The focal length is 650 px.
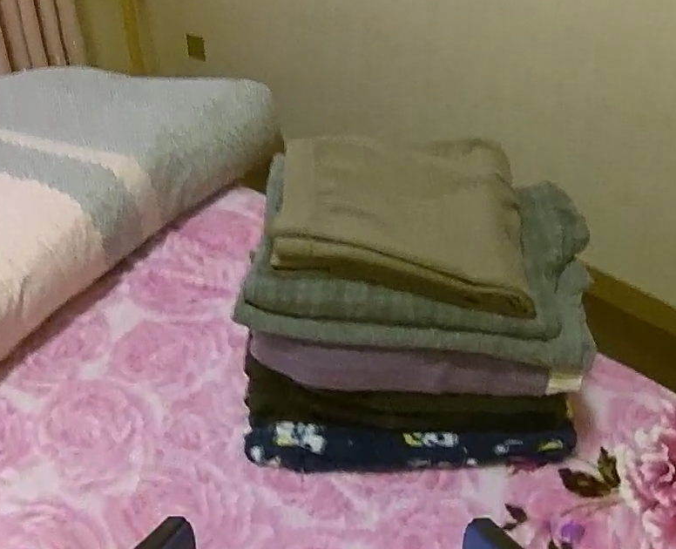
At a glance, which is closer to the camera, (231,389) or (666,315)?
(231,389)

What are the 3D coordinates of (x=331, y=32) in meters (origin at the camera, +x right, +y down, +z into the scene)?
(-0.017, -0.696, 1.780)

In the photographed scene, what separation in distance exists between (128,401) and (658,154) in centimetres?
124.5

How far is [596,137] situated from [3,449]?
1370 millimetres

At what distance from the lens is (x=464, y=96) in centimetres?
162.4

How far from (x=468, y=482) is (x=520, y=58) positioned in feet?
3.889

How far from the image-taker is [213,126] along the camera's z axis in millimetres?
936

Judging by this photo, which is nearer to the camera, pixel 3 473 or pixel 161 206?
pixel 3 473

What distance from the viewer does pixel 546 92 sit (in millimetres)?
1466

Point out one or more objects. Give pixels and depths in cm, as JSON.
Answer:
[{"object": "pink rose bedspread", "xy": [64, 480], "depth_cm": 58.1}]

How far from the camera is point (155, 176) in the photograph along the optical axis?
32.86 inches

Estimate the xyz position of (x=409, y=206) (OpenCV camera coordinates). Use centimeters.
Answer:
(6.1, -5.9, 55.0)

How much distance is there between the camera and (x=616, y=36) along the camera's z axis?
4.190 ft

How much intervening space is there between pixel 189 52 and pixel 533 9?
1264 millimetres

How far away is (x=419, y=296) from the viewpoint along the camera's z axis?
49.2cm

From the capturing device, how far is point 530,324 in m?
0.492

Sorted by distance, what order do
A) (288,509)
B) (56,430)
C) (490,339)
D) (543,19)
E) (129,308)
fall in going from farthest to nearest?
(543,19)
(129,308)
(56,430)
(288,509)
(490,339)

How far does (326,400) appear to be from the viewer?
1.845 feet
